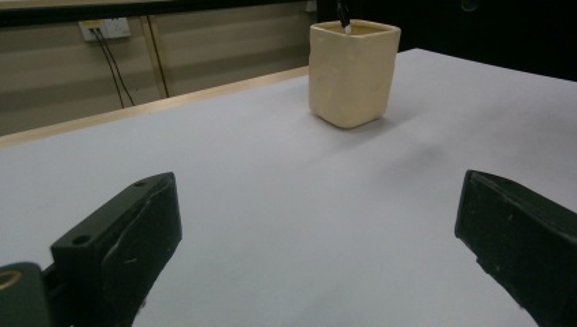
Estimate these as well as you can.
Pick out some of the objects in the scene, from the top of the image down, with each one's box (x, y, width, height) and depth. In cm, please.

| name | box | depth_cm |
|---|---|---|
| white power socket | [79, 18, 52, 23] | 119.6 |
| beige ceramic cup | [309, 20, 91, 108] | 31.5 |

